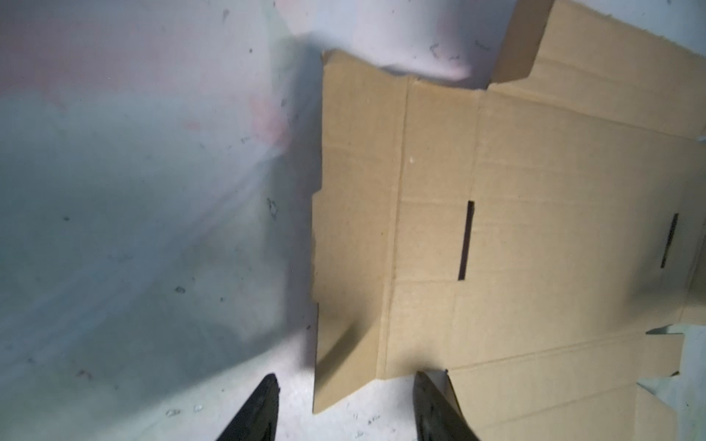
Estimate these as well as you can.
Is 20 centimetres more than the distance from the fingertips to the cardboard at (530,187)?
Yep.
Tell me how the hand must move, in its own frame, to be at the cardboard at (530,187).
Right 10.6 centimetres, then up 5.1 centimetres, then forward 7.2 centimetres.
